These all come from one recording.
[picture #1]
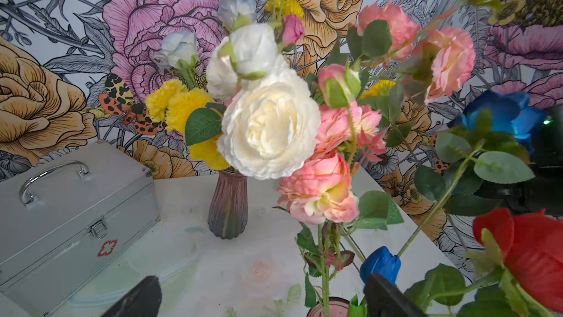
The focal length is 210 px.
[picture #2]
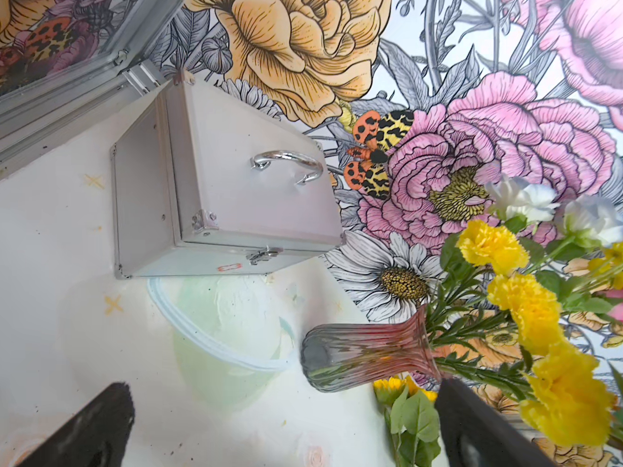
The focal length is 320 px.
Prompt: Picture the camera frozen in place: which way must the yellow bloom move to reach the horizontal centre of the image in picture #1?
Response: Right

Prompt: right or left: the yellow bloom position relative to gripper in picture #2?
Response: Right

